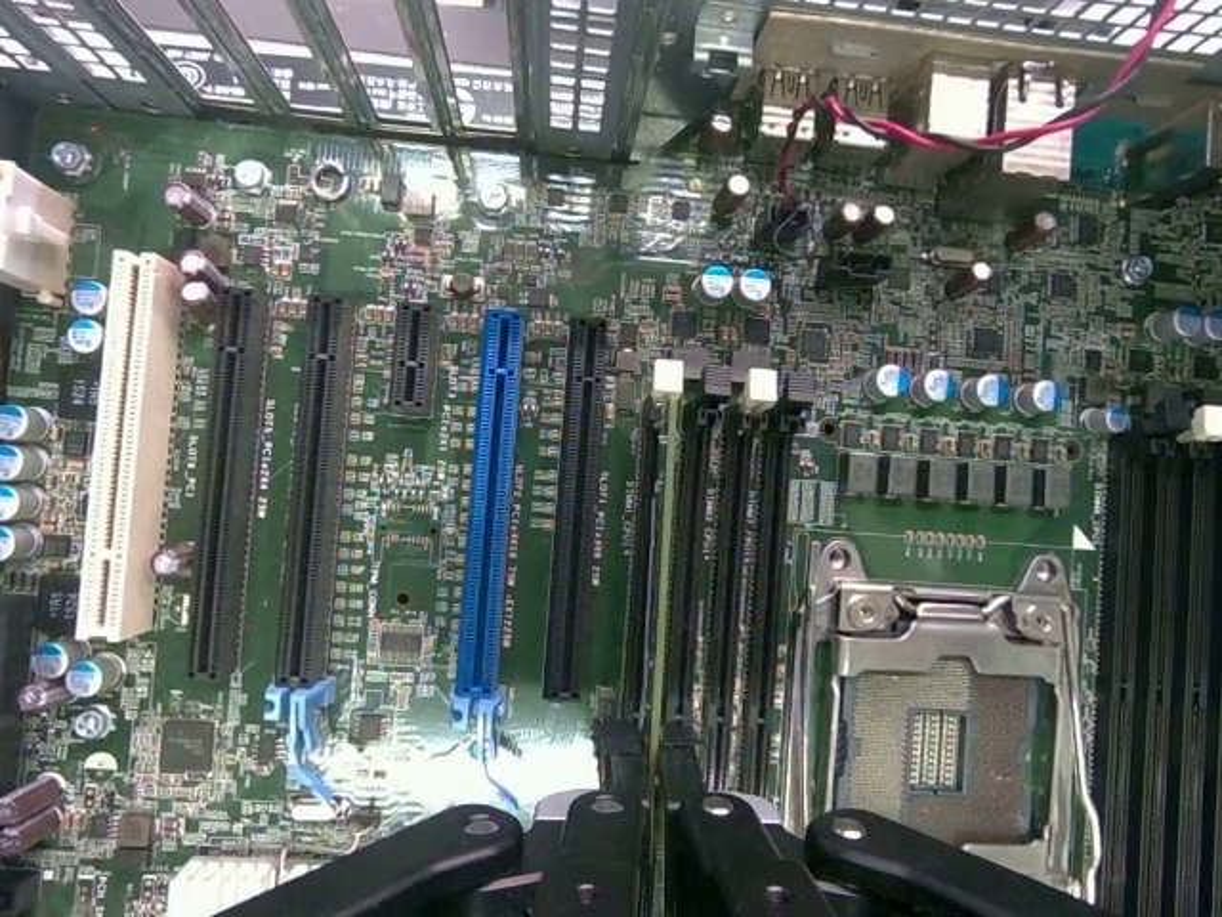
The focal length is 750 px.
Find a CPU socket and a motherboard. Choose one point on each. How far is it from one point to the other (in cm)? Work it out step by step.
CPU socket: at (946, 726), depth ≈ 19.0 cm
Motherboard: at (384, 633), depth ≈ 18.1 cm
Gap in the image plane ≈ 14.2 cm
Depth gap = 19.0 - 18.1 = 0.9 cm
Distance = √(gap in the image plane² + depth gap²) = √(14.2² + 0.9²) = 14.2 cm
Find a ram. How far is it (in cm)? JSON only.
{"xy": [663, 575], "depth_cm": 17.6}
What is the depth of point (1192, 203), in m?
0.204
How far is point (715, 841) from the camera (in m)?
0.094
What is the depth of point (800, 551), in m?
0.190
